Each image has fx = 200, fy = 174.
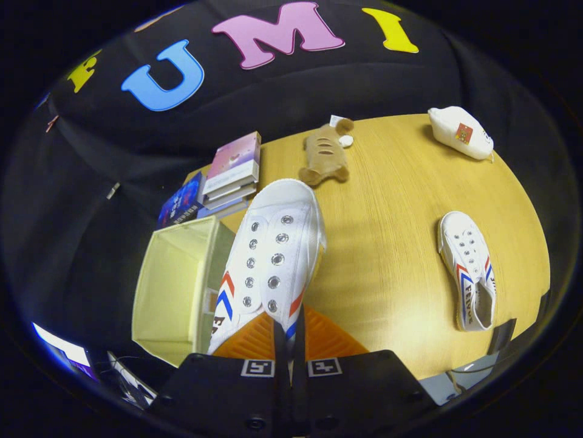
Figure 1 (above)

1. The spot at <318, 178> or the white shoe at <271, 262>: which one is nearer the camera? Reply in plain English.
The spot at <318, 178> and the white shoe at <271, 262> differ in depth, and the closer of them is the white shoe at <271, 262>.
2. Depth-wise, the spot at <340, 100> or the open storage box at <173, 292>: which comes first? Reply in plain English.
Between the open storage box at <173, 292> and the spot at <340, 100>, the nearer to the camera turns out to be the open storage box at <173, 292>.
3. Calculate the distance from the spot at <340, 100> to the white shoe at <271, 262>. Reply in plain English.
Measured point to point, the spot at <340, 100> and the white shoe at <271, 262> are 71.6cm apart.
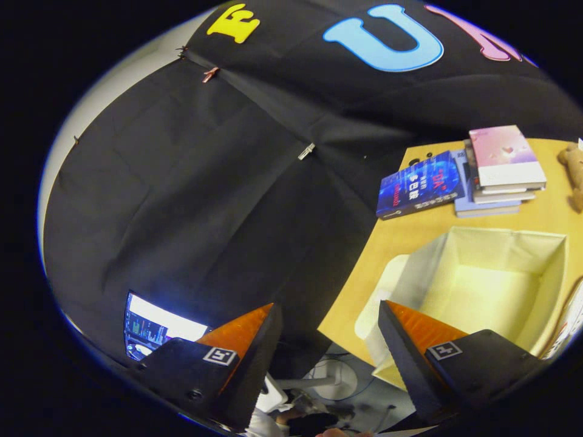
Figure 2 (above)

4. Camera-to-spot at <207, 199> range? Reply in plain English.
The camera is separated from the spot at <207, 199> by 73.7cm.
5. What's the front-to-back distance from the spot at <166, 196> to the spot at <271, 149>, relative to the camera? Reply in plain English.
The extra depth of the spot at <271, 149> over the spot at <166, 196> is 16.8cm.
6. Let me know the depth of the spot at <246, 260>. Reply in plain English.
Relative to the camera, the spot at <246, 260> sits at a depth of 80.1cm.
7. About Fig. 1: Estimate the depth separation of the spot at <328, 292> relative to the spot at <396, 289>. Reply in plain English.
The additional distance from the camera to the spot at <328, 292>, beyond the spot at <396, 289>, is 4.7cm.
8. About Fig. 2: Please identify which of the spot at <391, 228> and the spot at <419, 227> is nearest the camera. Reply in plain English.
In the depth comparison of the spot at <391, 228> and the spot at <419, 227>, the closer one is the spot at <419, 227>.
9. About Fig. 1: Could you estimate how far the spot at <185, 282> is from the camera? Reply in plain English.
The estimated depth of the spot at <185, 282> from the camera is 39.9cm.
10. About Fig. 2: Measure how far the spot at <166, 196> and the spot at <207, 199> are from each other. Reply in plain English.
distance from the spot at <166, 196> to the spot at <207, 199> is roughly 17.9cm
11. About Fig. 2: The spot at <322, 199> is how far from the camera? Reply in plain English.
The camera sees the spot at <322, 199> at a depth of 95.4cm.
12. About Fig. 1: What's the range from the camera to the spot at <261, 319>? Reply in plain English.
The spot at <261, 319> sits 11.2cm from the camera.
